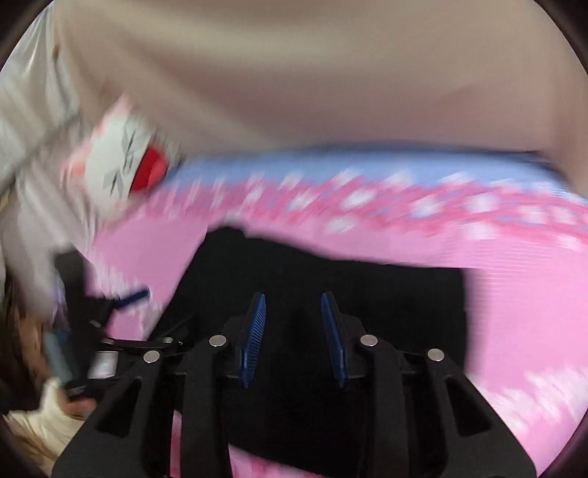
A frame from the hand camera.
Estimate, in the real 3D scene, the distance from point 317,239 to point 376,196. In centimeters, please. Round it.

11 cm

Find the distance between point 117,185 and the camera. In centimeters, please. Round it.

54 cm

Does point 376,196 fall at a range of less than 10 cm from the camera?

no

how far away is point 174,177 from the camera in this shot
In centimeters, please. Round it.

62 cm

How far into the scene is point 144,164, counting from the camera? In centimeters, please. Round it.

58 cm

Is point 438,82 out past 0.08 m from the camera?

yes

